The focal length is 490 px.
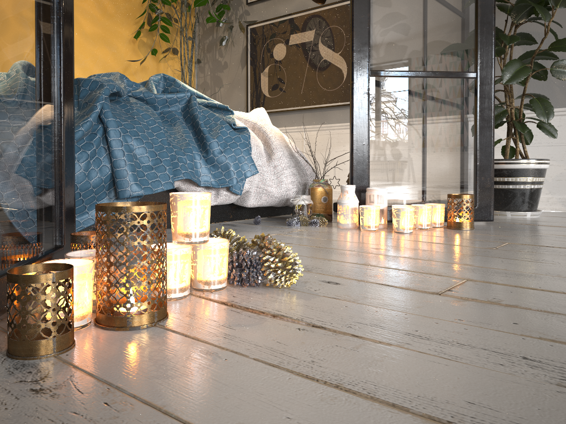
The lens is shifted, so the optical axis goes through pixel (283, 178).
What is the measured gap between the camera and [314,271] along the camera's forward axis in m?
1.16

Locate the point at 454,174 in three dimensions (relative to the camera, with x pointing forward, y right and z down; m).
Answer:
(2.16, 0.76, -0.02)

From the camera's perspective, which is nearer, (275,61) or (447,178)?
(447,178)

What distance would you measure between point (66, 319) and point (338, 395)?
0.41 meters

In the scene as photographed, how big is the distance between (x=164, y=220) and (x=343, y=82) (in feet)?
10.3

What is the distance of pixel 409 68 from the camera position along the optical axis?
84.1 inches

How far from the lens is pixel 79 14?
12.8 feet

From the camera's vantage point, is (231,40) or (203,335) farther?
(231,40)

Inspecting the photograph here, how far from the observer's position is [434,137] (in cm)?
215

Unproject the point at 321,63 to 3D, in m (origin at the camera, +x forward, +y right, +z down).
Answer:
(3.87, 0.30, -0.92)

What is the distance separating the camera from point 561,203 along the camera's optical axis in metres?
2.83

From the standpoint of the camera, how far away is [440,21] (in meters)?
2.14

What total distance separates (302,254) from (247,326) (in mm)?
647

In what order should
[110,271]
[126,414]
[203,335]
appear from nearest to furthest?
[126,414] < [203,335] < [110,271]

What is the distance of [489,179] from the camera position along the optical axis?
216cm

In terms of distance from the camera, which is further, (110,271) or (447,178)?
(447,178)

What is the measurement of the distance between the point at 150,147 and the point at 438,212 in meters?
1.17

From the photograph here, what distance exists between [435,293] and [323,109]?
304 centimetres

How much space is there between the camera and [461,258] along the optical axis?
132cm

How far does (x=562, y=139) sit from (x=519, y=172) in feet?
2.06

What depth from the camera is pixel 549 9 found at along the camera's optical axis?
244 cm

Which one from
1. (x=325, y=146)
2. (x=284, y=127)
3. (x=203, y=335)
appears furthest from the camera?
(x=284, y=127)

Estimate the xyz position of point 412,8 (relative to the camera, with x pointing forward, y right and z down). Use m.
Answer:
(2.13, 0.56, -0.74)
